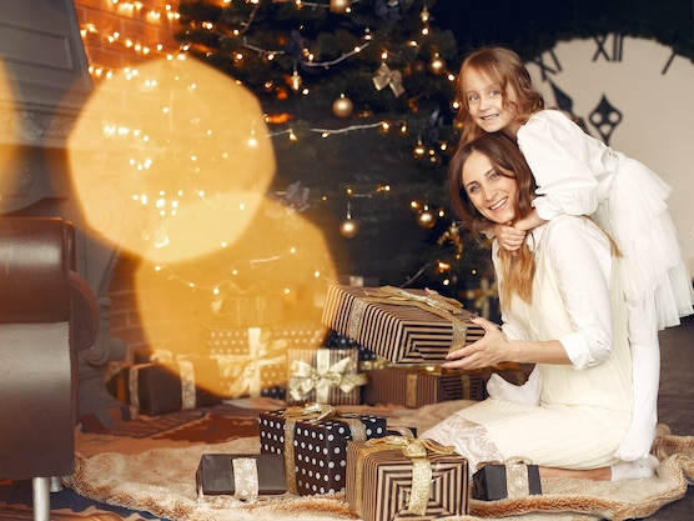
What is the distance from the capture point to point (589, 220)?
7.91ft

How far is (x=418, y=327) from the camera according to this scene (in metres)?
2.25

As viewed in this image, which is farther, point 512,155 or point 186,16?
point 186,16

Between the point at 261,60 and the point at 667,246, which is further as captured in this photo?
the point at 261,60

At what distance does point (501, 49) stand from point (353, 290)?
2.57 feet

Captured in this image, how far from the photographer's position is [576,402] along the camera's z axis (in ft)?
7.98

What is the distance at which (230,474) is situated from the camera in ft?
7.67

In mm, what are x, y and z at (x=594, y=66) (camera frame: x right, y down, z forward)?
(1739, -1358, 6939)

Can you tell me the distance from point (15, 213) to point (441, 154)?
6.31 feet

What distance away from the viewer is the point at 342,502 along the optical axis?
225 cm

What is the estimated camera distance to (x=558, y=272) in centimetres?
230

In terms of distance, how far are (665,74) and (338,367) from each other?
4054mm

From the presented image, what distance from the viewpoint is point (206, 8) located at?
4319 millimetres

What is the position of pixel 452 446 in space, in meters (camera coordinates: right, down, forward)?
(0.23, 0.41, 2.19)

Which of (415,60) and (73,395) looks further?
(415,60)

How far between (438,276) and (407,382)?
0.69 metres

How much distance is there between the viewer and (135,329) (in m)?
4.36

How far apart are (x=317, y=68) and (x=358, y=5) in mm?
317

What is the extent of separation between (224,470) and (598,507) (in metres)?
0.87

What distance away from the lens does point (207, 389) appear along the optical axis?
3861 mm

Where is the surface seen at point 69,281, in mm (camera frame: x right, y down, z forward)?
(-599, 46, 2137)
